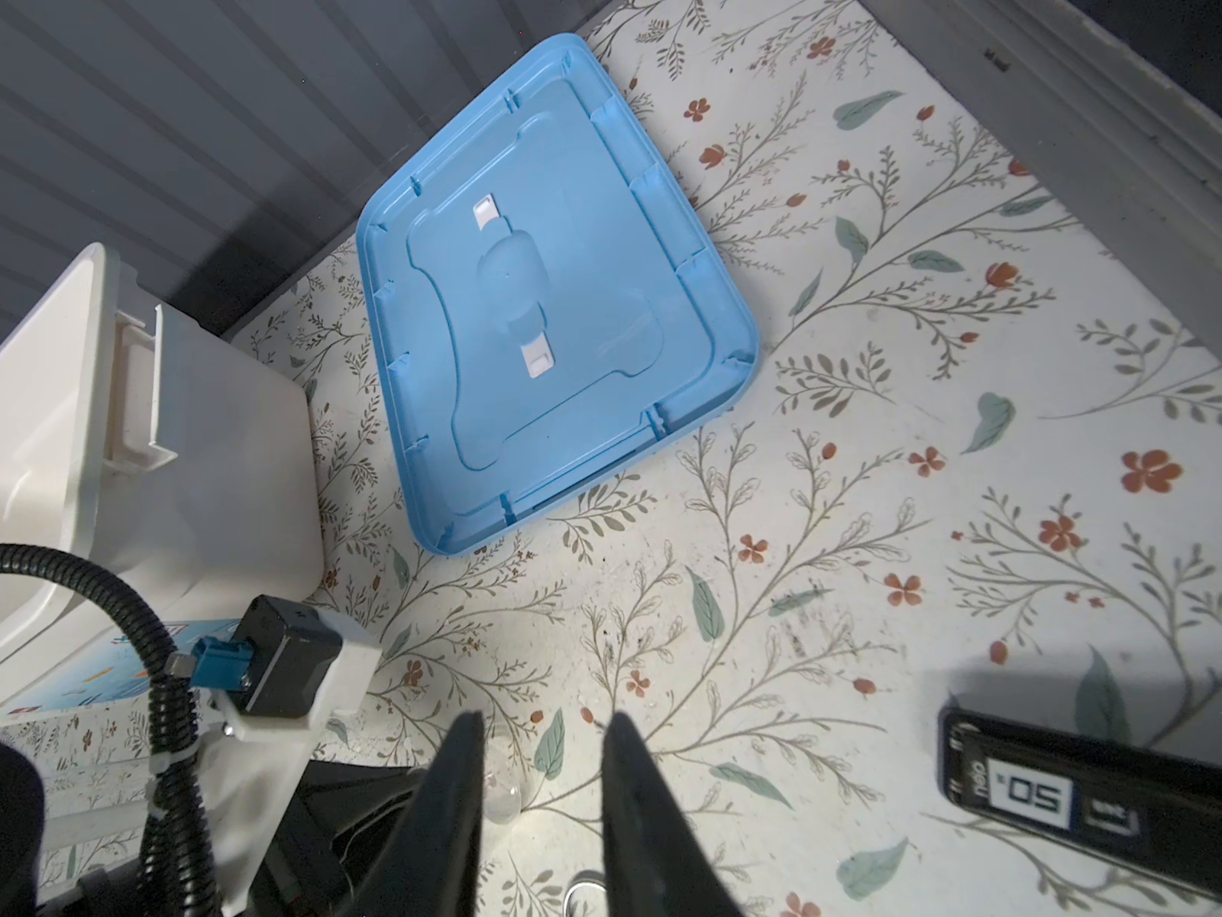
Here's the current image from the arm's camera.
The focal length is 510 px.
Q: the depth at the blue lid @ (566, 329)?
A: ~0.339 metres
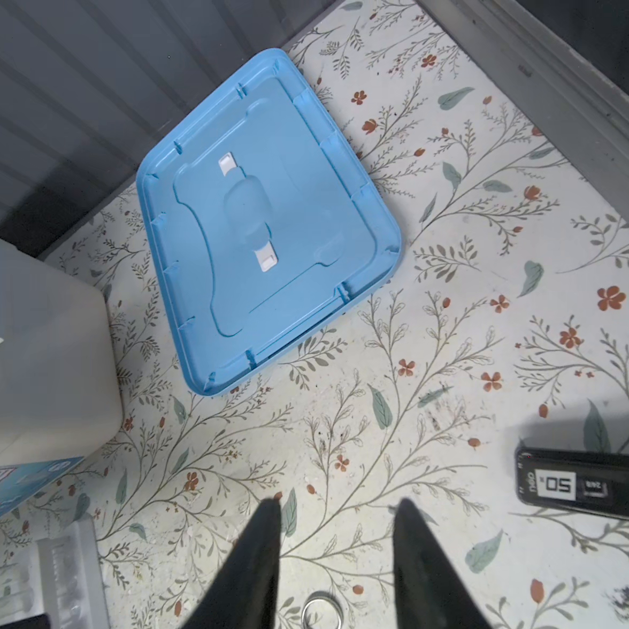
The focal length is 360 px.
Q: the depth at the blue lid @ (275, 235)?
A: ~0.366 metres
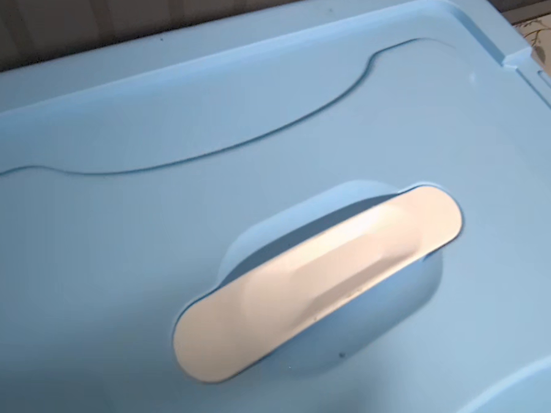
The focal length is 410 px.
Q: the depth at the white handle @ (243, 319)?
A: ~0.128 metres
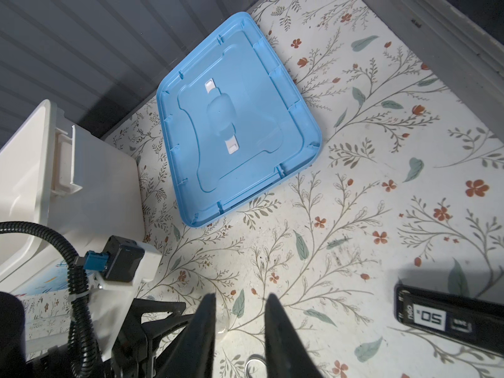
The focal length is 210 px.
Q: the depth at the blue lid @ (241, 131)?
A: ~0.343 metres
